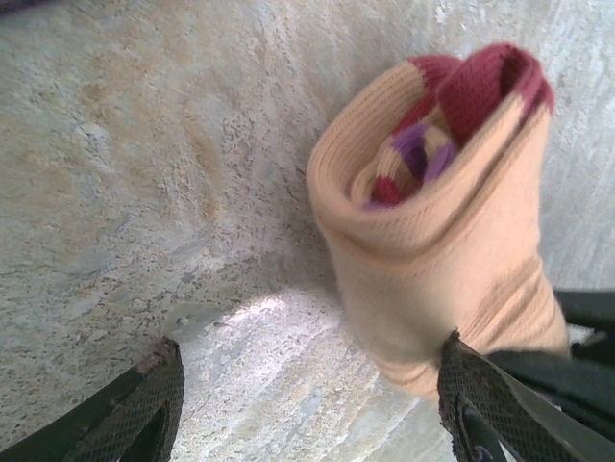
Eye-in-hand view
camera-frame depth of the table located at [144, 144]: 3 inches
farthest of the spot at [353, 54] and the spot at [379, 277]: the spot at [353, 54]
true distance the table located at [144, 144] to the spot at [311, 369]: 3 inches
